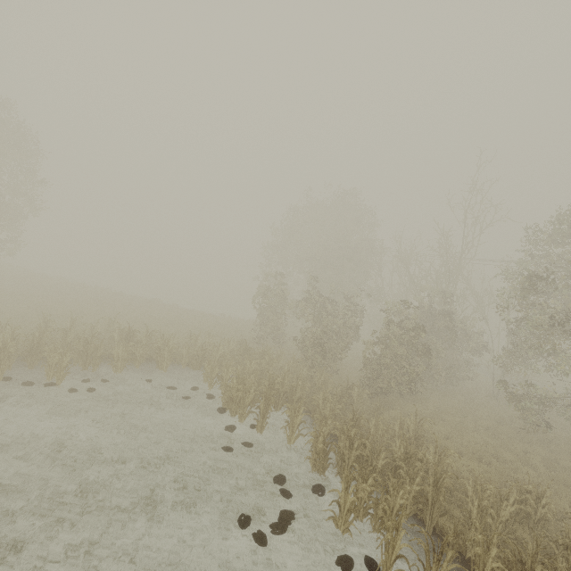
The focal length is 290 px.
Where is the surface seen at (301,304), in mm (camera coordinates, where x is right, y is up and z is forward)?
(996, -1224, 18219)

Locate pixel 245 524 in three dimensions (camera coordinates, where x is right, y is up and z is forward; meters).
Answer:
(-0.97, -5.85, 6.99)

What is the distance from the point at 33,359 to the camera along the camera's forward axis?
39.9 feet

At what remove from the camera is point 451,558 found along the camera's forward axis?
23.2ft

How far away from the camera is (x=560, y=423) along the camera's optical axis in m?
17.8

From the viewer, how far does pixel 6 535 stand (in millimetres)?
5934

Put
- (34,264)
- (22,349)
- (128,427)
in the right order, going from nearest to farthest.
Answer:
(128,427)
(22,349)
(34,264)

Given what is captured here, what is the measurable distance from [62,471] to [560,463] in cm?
1955

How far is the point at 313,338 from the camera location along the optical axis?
56.3 feet

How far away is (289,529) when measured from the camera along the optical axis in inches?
295

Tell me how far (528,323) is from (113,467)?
53.5 feet

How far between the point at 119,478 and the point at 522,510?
1137 centimetres

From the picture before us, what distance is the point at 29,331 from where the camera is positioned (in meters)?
15.0

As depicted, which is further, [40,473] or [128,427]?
[128,427]

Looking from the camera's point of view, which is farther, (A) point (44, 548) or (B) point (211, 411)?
(B) point (211, 411)

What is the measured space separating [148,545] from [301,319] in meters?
23.2

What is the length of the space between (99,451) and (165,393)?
162 inches

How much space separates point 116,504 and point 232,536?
301cm

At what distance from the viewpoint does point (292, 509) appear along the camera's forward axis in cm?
809

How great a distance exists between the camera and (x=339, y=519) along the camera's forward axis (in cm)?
752

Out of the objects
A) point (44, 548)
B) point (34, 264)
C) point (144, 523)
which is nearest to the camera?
point (44, 548)

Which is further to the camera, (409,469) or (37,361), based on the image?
(37,361)

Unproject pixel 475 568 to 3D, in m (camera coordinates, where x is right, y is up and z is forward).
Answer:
(4.26, -6.37, 6.42)
